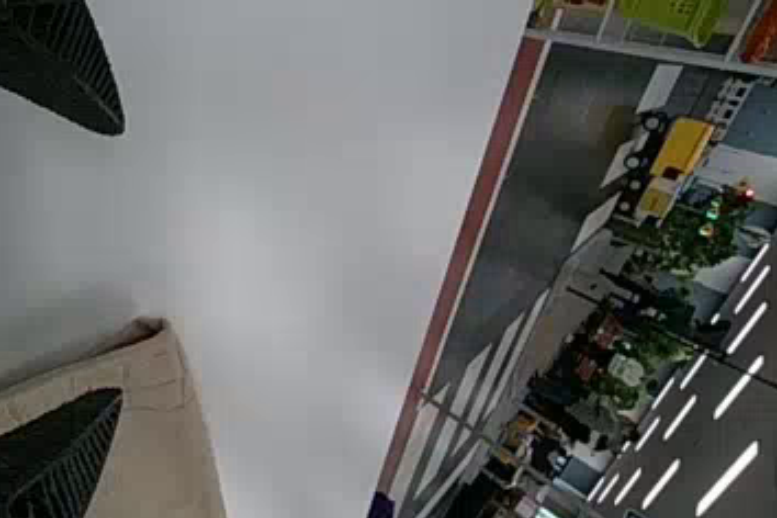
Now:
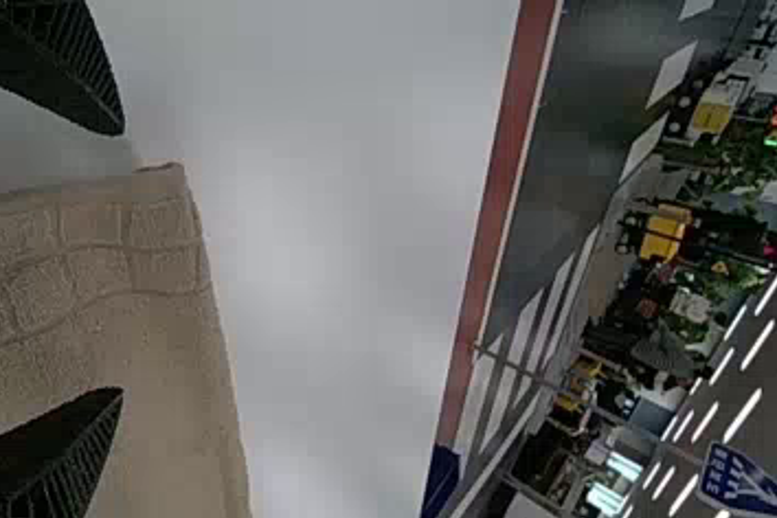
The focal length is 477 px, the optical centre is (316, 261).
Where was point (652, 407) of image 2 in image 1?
[582, 466]
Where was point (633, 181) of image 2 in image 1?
[584, 250]
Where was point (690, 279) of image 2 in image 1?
[627, 348]
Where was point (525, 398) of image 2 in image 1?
[463, 449]
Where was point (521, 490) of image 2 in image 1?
out of view
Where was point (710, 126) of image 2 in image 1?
[655, 210]
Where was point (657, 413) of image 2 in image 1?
[586, 473]
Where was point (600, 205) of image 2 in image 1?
[552, 269]
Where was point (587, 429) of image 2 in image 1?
[518, 484]
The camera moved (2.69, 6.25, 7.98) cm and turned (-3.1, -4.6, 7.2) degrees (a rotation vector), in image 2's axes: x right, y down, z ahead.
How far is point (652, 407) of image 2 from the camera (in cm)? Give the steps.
Same point in image 1: (582, 466)
Lens distortion: small
Without the rotation = (582, 466) rotated by (3.1, 4.6, -7.2) degrees = (652, 408)
Shift in y = 408 - 407 = 1 px, too small to triangulate
Depth by eye: about 860.2 cm
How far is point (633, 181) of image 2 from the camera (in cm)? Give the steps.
Same point in image 1: (584, 250)
Lens distortion: small
Without the rotation = (584, 250) rotated by (3.1, 4.6, -7.2) degrees = (633, 185)
Shift in y = 185 - 181 = 4 px, too small to triangulate
Depth by eye: about 636.4 cm
